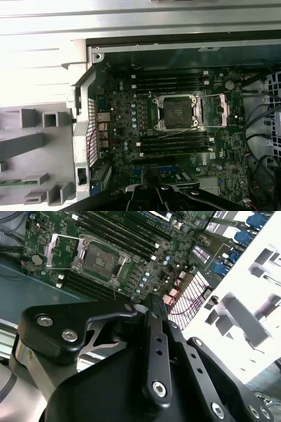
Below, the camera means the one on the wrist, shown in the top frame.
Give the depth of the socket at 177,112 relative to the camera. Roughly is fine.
approximately 362 mm
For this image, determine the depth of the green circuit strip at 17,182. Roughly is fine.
approximately 351 mm
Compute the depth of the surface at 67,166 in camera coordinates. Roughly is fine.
approximately 371 mm
